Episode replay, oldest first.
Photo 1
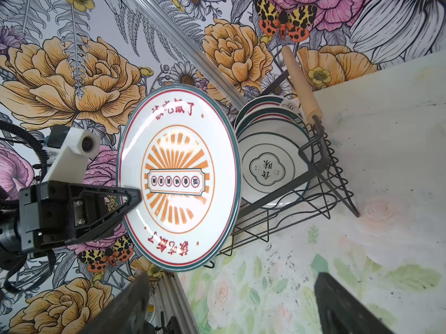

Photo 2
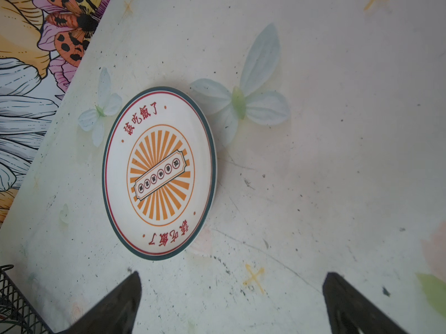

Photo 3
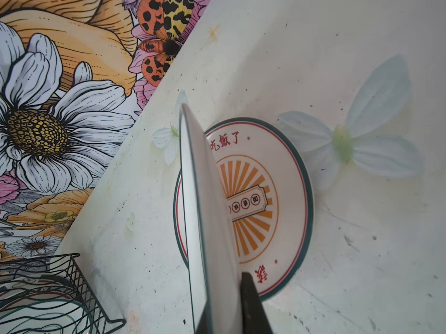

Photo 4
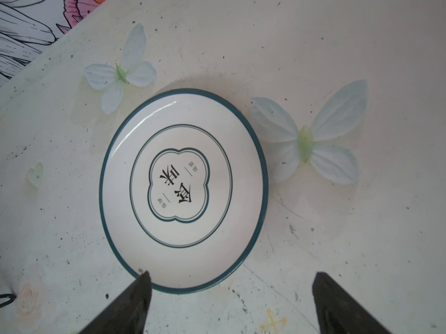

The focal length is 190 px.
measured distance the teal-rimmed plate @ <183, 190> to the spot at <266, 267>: 107 mm
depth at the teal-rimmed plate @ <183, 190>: 197 mm
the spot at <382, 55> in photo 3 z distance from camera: 146 mm
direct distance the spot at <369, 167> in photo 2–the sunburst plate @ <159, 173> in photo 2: 203 mm
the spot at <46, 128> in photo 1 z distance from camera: 572 mm
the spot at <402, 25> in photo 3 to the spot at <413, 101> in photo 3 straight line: 58 mm
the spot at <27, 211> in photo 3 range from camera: 485 mm
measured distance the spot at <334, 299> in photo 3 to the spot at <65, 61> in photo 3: 437 mm
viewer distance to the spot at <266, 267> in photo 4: 166 mm
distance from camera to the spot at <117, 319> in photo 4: 65 mm
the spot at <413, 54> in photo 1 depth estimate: 376 mm
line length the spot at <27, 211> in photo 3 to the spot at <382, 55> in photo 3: 720 mm
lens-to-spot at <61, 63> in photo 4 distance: 296 mm
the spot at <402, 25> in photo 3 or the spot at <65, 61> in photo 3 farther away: The spot at <65, 61> in photo 3
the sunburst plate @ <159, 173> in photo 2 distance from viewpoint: 224 mm
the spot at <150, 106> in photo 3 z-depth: 376 mm
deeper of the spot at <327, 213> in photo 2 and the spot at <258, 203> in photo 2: The spot at <258, 203> in photo 2
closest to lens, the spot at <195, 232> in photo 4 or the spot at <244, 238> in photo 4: The spot at <244, 238> in photo 4
